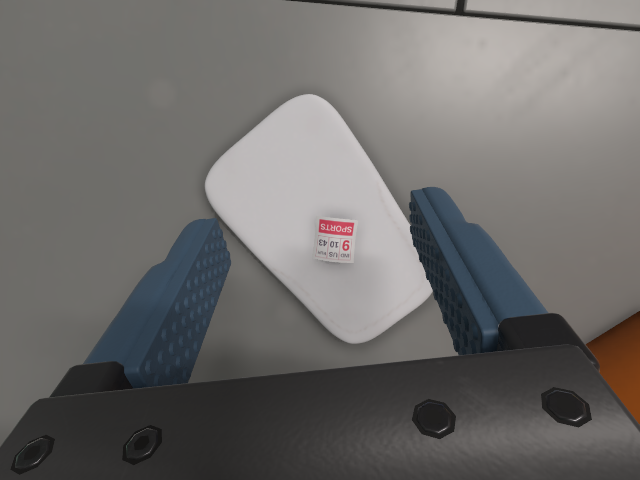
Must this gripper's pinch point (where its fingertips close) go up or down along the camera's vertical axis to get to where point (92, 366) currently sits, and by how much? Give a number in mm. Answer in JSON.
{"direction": "down", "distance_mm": 27}

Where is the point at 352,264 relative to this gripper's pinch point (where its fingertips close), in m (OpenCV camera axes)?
(0.018, 0.016, 0.070)

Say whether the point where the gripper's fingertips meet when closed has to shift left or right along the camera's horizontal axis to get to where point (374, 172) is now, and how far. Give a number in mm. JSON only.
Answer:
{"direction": "right", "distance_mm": 28}

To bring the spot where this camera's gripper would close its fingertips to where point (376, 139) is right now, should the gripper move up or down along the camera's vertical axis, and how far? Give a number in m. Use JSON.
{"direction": "up", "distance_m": 0.047}

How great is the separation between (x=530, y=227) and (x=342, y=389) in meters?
0.177

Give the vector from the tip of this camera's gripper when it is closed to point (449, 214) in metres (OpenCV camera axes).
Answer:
(0.035, -0.003, -0.025)

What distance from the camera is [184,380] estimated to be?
84 millimetres

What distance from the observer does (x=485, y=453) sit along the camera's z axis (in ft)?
0.127

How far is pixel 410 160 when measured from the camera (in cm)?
19.0

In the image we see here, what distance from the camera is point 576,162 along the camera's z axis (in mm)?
184

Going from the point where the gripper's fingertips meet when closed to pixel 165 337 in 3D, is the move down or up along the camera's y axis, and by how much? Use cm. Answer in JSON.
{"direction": "down", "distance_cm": 2.4}

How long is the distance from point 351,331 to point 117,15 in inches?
7.98

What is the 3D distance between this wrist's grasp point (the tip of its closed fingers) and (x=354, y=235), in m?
0.070

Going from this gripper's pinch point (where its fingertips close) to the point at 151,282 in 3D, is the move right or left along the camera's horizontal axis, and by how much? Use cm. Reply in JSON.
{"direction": "left", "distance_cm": 3.9}

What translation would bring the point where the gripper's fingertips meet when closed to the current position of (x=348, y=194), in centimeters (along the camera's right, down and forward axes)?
(1.6, -1.9, 6.6)

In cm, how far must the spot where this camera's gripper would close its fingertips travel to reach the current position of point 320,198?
7.0

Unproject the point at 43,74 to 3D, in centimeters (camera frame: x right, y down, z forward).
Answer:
(-14.6, -8.8, 19.8)

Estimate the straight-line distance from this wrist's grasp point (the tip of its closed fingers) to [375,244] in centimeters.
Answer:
7.5

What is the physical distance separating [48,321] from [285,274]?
141 millimetres

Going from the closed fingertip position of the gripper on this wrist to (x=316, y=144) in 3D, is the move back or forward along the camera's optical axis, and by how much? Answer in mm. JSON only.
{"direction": "forward", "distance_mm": 65}
